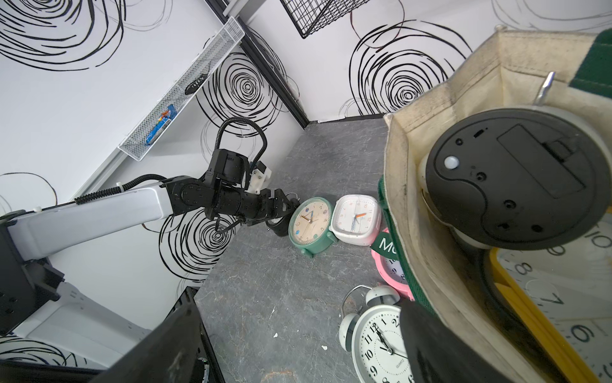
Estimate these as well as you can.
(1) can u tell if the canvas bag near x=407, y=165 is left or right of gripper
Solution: Right.
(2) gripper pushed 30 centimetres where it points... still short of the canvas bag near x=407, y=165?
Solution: Nope.
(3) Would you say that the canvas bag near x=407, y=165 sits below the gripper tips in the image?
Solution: Nope.
